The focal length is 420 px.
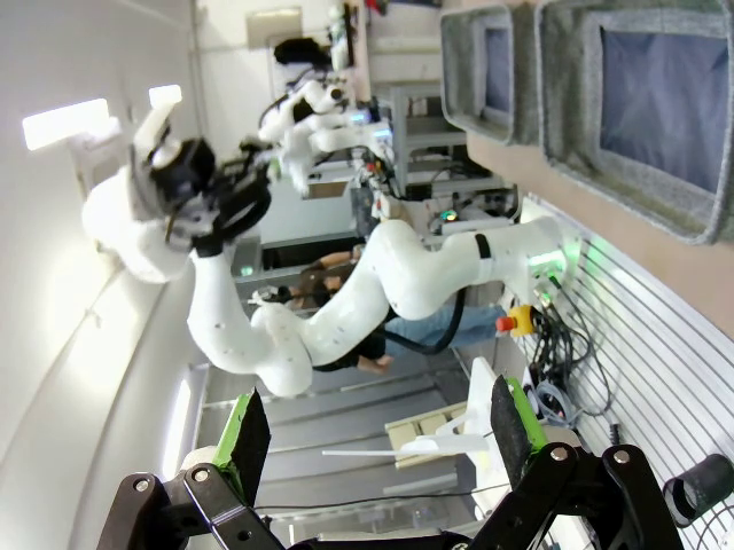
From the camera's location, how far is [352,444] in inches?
134.28

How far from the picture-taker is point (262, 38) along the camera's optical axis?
4.917 m

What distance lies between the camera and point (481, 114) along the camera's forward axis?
0.783 metres

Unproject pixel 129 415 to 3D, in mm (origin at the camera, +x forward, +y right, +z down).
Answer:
(2247, -1455, 806)

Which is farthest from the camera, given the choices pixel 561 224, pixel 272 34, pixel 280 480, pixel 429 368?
pixel 272 34

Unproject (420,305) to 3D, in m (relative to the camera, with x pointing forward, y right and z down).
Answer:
(0.763, 0.104, 0.036)

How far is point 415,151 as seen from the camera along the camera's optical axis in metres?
2.698

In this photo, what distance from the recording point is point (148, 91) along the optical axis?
319.0 centimetres

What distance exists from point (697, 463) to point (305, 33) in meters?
6.060

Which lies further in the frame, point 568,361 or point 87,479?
point 87,479

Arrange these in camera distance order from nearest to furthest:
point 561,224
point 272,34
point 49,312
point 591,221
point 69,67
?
1. point 591,221
2. point 561,224
3. point 49,312
4. point 69,67
5. point 272,34

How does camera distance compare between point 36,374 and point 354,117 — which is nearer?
point 36,374

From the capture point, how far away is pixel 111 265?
2.287m

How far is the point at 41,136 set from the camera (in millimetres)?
1612

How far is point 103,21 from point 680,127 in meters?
3.454

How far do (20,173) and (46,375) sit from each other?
3.122 feet

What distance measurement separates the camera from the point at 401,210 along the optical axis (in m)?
2.513

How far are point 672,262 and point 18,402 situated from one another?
2.058m

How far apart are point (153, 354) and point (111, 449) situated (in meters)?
0.940

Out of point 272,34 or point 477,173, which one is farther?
point 272,34

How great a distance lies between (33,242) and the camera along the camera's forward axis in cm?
154.2

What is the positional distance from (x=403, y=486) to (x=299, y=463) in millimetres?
869

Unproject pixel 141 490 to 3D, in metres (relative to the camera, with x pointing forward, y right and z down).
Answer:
(0.080, -0.051, 0.048)
